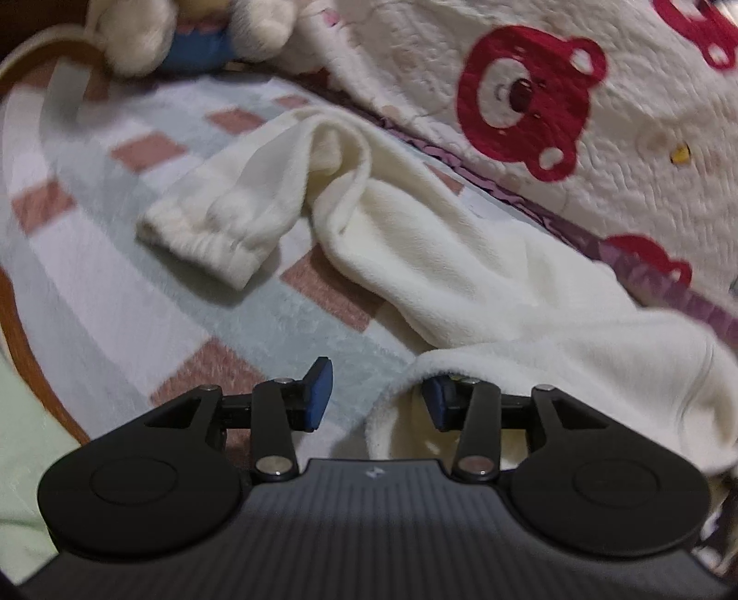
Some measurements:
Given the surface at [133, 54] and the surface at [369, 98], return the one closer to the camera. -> The surface at [133, 54].
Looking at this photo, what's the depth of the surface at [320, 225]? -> 0.254 m.
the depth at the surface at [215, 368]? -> 0.171 m.
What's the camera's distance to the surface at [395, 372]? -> 0.212 m.
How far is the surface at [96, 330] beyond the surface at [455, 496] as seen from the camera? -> 0.099 m.
